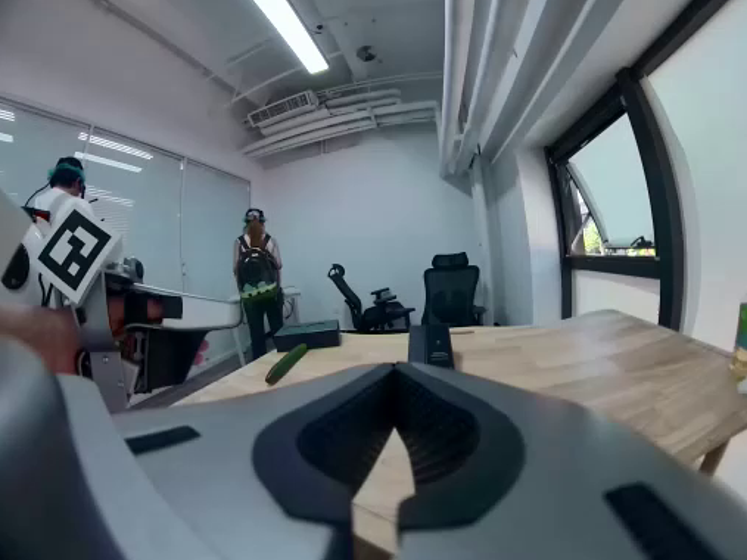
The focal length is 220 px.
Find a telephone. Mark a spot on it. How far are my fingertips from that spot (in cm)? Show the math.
Where the fingertips would meet: pixel (378, 360), depth ~ 10.7 cm
Telephone: pixel (430, 347), depth ~ 55.7 cm
Ahead = object depth - fingertip depth = 55.7 - 10.7 = 45.0 cm
Right of the fingertips ~ 10.7 cm
Down from the fingertips ~ 18.6 cm
Distance = sqrt(ahead**2 + right**2 + down**2) = sqrt(45.0**2 + 10.7**2 + 18.6**2) = 49.9 cm
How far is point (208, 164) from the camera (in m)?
2.129
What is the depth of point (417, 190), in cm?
267.2
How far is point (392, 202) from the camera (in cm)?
272.9
